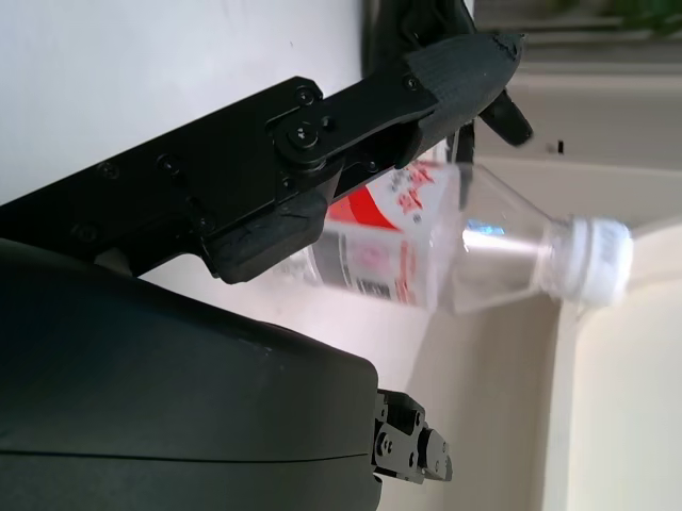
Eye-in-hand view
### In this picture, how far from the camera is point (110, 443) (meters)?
0.050

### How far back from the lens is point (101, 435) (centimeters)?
5.0

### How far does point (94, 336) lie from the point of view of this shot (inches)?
2.0

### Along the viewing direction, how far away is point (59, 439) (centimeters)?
4.6

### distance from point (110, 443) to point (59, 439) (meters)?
0.006

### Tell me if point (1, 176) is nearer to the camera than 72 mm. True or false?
False.

